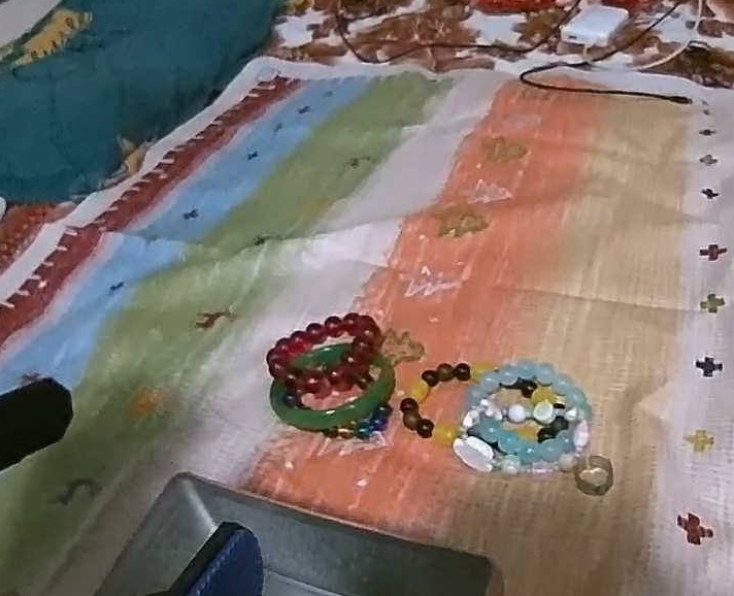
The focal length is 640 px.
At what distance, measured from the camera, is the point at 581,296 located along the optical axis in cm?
39.6

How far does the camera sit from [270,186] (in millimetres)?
606

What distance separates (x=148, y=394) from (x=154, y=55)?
61.4cm

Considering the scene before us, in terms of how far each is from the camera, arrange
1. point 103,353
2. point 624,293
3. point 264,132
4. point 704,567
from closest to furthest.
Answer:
point 704,567
point 624,293
point 103,353
point 264,132

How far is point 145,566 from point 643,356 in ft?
0.945

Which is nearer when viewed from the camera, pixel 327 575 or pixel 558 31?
pixel 327 575

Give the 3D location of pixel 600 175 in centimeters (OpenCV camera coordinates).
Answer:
(19.9, -11.0, 52.1)

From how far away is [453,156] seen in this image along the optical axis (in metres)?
0.582

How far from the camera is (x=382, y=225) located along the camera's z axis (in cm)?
48.6

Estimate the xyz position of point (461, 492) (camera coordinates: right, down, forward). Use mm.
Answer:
(44, 95, 299)

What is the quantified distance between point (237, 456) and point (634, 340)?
24.2cm

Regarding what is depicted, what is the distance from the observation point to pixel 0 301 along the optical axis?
54.2 centimetres

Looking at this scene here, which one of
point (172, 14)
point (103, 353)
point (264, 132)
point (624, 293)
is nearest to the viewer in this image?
point (624, 293)

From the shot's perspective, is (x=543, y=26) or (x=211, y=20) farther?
(x=211, y=20)

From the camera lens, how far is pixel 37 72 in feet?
2.601

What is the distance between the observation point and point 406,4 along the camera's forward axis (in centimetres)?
98.6

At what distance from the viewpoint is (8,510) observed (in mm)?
330

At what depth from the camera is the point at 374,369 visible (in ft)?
1.252

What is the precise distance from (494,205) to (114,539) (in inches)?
14.66

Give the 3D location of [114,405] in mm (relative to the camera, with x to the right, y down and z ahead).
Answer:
(-171, 66, 395)

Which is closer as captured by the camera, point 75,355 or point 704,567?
point 704,567

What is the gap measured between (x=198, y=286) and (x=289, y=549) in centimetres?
27.4

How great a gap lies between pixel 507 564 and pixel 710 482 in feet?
0.360
